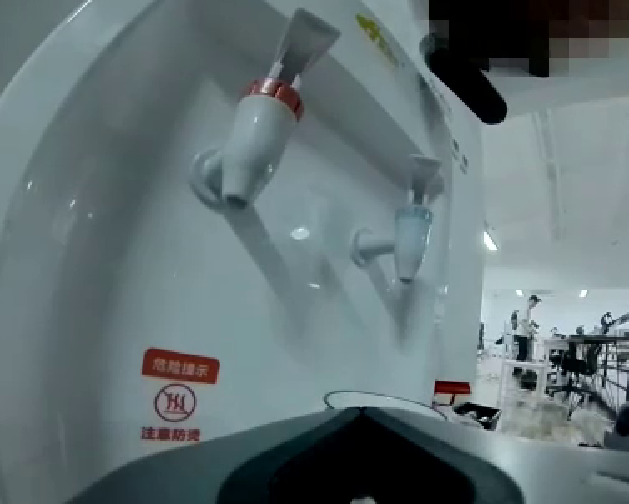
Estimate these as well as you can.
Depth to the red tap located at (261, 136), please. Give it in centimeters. 8.9 centimeters
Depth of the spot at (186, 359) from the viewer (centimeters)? 10.4 centimeters
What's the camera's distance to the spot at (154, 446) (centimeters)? 8.7 centimeters
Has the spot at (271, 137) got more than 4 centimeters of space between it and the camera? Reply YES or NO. YES
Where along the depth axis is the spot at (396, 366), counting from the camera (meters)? 0.206 meters
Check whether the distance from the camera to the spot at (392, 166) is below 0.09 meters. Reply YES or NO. NO
